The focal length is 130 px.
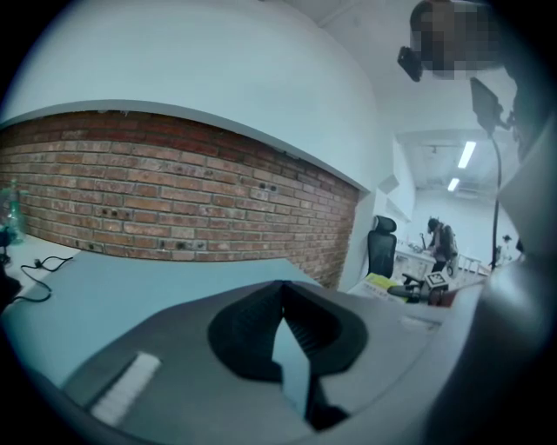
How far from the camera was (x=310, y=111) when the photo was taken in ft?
2.07

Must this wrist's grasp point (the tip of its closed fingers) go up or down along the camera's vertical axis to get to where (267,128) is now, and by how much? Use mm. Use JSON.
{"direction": "up", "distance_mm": 461}

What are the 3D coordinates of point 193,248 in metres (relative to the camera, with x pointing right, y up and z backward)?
(-0.421, -0.148, -0.560)

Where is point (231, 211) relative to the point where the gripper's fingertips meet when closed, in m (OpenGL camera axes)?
(-0.258, 0.084, -0.528)

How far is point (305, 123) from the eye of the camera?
2.063 ft

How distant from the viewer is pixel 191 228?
21.52 inches

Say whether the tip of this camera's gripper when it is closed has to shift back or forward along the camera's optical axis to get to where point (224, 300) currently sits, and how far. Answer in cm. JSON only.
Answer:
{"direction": "back", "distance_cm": 4.0}

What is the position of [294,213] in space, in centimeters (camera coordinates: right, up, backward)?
(9.2, 2.9, -86.2)

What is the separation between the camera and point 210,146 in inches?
20.85

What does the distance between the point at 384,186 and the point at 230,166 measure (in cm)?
147.4

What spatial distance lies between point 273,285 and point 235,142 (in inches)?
27.21

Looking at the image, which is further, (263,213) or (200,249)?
(263,213)

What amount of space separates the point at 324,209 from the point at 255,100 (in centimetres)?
85.3

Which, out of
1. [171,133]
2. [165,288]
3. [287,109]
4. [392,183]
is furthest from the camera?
[392,183]

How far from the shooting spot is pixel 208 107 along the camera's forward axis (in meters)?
0.38

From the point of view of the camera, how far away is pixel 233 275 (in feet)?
1.82

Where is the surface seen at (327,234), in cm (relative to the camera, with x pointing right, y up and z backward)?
(40.7, -14.3, -109.8)

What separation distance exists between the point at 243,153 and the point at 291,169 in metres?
0.31

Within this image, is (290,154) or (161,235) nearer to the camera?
(161,235)

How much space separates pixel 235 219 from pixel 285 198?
324 mm

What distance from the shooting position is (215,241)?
2.019 feet

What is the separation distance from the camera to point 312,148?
680 mm

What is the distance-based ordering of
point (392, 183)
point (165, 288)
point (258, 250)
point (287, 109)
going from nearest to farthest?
point (165, 288), point (287, 109), point (258, 250), point (392, 183)

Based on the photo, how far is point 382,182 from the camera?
111.7cm

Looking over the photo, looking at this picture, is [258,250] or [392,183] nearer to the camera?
[258,250]

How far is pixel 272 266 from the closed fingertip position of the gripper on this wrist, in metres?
0.66

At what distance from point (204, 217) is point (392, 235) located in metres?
1.73
